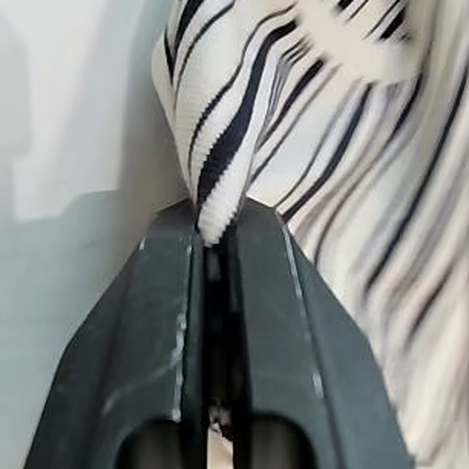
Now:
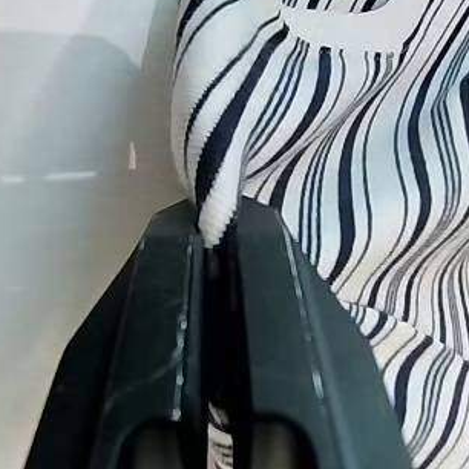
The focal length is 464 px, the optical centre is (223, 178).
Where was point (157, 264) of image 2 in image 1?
on the gripper
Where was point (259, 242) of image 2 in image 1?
on the gripper
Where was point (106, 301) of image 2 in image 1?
on the gripper
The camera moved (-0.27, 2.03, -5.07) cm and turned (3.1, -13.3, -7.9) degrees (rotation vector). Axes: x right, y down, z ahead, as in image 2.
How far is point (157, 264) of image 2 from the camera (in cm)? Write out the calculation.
Match in image 1: it moves with the camera, so can't triangulate
Estimated depth ≈ 6.8 cm
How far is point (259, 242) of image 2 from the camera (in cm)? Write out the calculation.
Match in image 1: it moves with the camera, so can't triangulate
Estimated depth ≈ 7.1 cm
